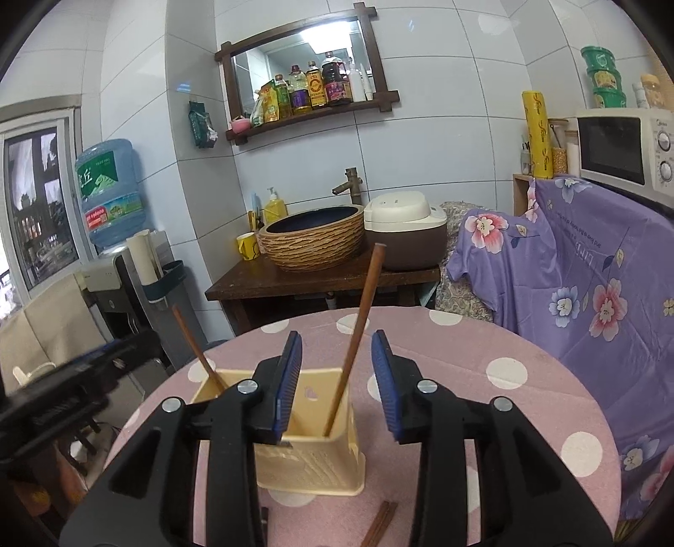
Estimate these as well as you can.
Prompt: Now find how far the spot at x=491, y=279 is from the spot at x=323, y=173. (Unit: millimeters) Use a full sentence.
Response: Measured point to point, the spot at x=323, y=173 and the spot at x=491, y=279 are 809 mm apart.

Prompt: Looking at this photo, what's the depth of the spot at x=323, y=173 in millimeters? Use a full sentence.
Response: Relative to the camera, the spot at x=323, y=173 sits at a depth of 1080 mm.

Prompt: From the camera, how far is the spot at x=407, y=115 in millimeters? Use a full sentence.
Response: From where the picture was taken, the spot at x=407, y=115 is about 916 mm away.

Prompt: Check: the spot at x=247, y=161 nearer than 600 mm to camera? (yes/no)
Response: no

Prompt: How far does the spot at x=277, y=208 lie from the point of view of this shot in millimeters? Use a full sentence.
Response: Seen from the camera, the spot at x=277, y=208 lies at a depth of 1110 mm.

